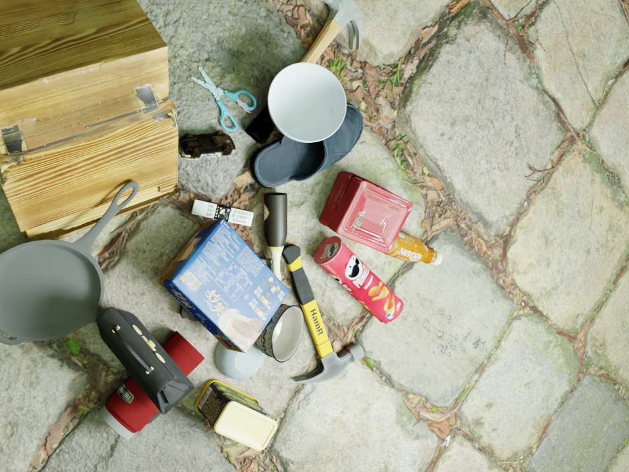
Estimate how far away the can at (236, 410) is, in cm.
119.0
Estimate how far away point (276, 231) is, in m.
1.17
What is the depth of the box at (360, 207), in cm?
125.5
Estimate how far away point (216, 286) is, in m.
1.08
